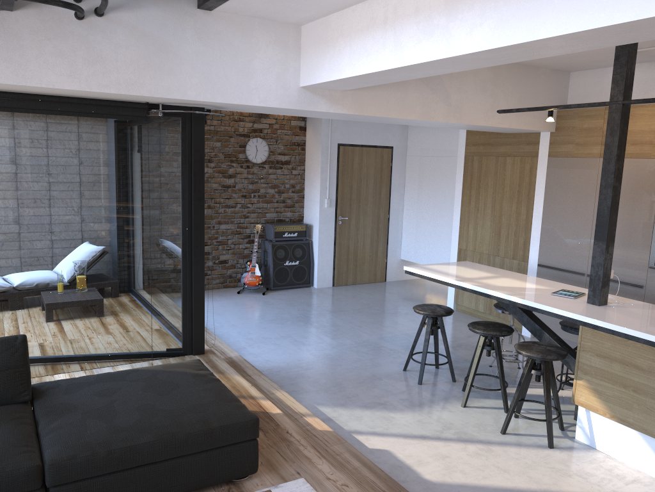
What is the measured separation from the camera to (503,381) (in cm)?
439

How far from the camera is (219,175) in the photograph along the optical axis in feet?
25.8

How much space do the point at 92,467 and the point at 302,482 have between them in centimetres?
104

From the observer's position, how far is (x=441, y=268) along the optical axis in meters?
5.33

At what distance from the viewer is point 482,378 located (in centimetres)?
506

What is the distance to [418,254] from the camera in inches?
346

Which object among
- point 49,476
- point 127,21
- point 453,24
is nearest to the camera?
point 49,476

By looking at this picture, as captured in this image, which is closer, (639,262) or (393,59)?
(393,59)

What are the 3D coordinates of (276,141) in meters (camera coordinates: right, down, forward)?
(-0.74, -1.65, 8.23)

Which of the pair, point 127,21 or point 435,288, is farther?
point 435,288

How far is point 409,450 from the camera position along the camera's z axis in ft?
12.3

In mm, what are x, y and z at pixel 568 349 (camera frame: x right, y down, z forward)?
(1857, 727, 4363)

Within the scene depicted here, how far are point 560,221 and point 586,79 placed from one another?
146 cm

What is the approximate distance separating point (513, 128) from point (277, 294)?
3.90 meters

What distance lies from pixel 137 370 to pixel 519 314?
3024 millimetres

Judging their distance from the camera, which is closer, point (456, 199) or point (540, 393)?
point (540, 393)

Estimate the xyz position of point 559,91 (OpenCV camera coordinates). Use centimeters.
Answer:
(240, -169, 587)

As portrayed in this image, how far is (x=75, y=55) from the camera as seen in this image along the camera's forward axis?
355 centimetres

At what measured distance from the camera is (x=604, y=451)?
3805mm

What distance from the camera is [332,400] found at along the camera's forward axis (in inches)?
177

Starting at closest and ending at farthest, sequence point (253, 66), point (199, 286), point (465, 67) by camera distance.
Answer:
point (465, 67), point (253, 66), point (199, 286)

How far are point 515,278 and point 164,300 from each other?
119 inches

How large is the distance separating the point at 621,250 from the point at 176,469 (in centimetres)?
453
